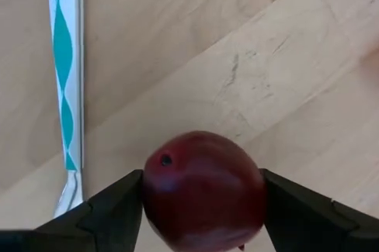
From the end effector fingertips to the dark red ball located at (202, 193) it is 2.8 cm.
